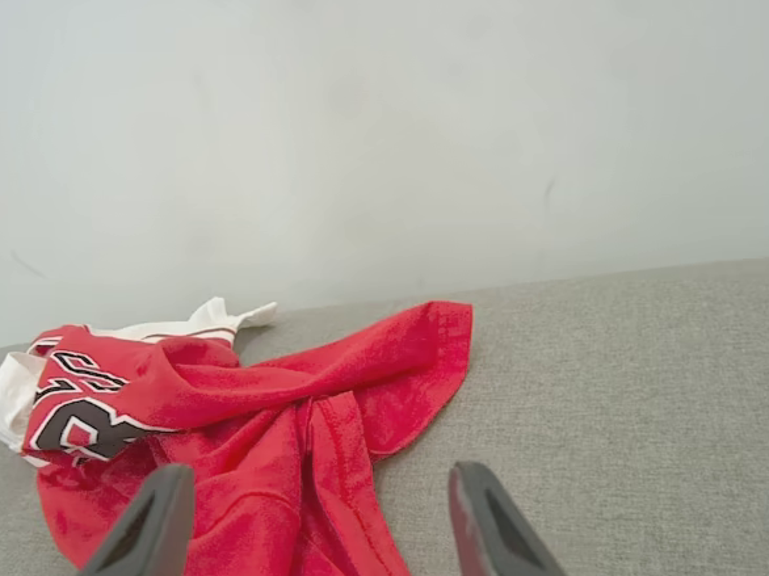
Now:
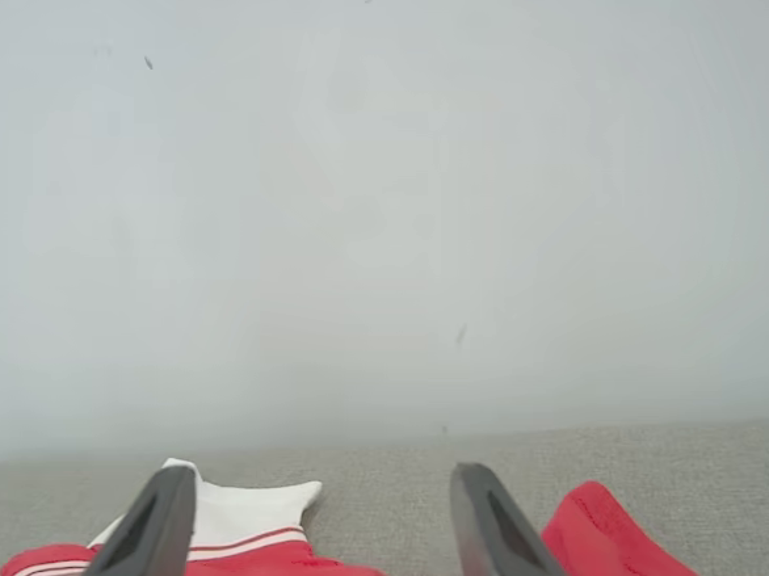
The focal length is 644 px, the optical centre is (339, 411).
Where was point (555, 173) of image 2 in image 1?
[652, 3]
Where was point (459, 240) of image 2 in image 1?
[547, 84]
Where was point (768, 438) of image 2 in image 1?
out of view
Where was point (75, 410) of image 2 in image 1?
[154, 290]
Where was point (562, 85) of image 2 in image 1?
out of view
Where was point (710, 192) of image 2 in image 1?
out of view
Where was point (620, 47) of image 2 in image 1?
out of view
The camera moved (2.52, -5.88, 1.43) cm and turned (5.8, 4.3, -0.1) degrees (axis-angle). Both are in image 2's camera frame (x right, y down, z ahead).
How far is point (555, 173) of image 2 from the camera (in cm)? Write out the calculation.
In image 1: (652, 3)
Lens distortion: too large to triangulate
Depth: about 41.9 cm
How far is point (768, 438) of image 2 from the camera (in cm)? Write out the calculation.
In image 1: out of view, so can't triangulate
Depth: about 33.8 cm
